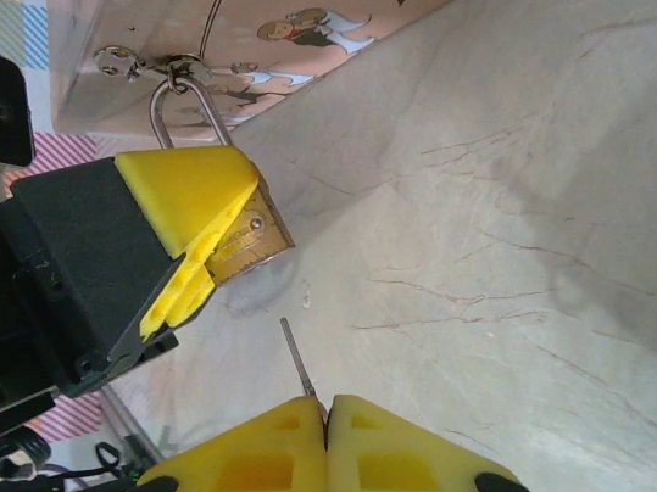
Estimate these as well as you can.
[request] Looking at this photo, is the brass padlock seen at (248, 235) or the thin grey key seen at (298, 357) farther from where the picture was taken?
[reply] the thin grey key
[request] Looking at this photo, is the spot at pixel (159, 110) or the spot at pixel (622, 300) farther from where the picture was taken?
[reply] the spot at pixel (159, 110)
[request] Looking at this photo, is the spot at pixel (161, 419) or the spot at pixel (244, 266) farther from where the picture was taken?
[reply] the spot at pixel (161, 419)
[request] Looking at this photo, is the spot at pixel (397, 42) or the spot at pixel (404, 485) farther from where the picture was taken?
[reply] the spot at pixel (397, 42)
[request] Where along the depth axis is the spot at pixel (346, 357), counting from the camera?
[reply] around 19 cm
[request] how far away is the brass padlock seen at (248, 235) from the thin grey key seen at (298, 357)
[reply] around 8 cm
